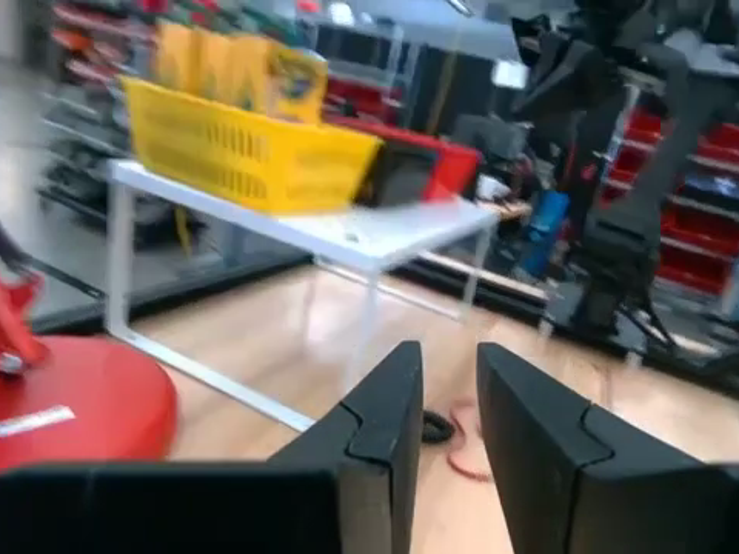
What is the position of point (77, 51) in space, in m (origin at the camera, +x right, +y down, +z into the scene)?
(-1.613, -1.252, 2.880)

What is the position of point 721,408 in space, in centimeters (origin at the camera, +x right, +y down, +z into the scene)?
(38.0, 14.2, 50.7)

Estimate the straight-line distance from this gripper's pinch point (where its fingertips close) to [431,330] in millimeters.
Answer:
447

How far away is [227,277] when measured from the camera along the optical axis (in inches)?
20.96

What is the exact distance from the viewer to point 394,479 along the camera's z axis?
0.204ft

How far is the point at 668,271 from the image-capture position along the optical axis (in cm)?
340.8

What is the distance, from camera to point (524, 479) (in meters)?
0.074

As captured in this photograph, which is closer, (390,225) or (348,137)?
(348,137)

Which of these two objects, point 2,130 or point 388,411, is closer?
point 388,411

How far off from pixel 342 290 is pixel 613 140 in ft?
11.887

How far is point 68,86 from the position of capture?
9.571ft

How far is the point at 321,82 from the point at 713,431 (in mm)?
481

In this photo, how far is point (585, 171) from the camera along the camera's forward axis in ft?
11.970

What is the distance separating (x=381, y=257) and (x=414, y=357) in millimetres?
197

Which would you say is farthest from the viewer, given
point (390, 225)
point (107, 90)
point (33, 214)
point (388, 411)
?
point (33, 214)

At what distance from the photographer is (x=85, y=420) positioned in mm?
274

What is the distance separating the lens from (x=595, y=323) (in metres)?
0.602

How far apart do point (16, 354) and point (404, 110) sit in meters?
4.507

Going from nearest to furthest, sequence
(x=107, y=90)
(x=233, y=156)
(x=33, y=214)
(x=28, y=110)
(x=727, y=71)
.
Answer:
(x=233, y=156) < (x=727, y=71) < (x=107, y=90) < (x=33, y=214) < (x=28, y=110)

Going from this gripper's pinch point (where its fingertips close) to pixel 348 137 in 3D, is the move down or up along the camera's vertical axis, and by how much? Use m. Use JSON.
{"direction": "up", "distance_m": 0.114}

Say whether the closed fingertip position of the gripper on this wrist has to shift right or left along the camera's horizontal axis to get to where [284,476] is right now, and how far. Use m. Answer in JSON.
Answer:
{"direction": "left", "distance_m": 0.024}

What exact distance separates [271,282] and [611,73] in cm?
40.8

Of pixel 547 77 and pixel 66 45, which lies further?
pixel 66 45

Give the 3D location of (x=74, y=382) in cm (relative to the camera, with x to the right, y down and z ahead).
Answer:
(-17.1, 6.1, 30.0)

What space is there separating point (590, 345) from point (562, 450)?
59.0 cm

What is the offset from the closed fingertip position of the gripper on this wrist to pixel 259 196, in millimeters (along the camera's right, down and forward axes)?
(-86, -71, 210)

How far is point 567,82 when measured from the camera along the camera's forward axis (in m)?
0.412
